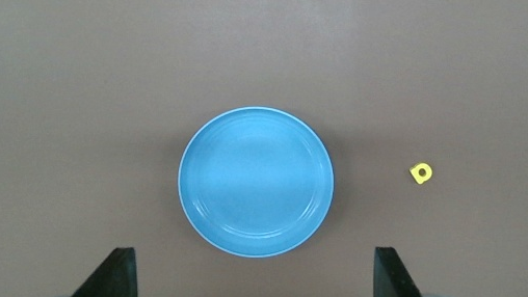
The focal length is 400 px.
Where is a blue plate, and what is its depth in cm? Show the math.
Location: (256, 174)
Edges: (179, 182), (333, 182)
Size in the image = 333 - 179 = 154 px
True size ≈ 19.8 cm
Distance = focal length * true size / size in the image = 400 * 19.8 / 154 = 51.4 cm
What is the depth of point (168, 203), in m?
0.542
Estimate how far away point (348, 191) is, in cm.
54.1
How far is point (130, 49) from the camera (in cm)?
52.2
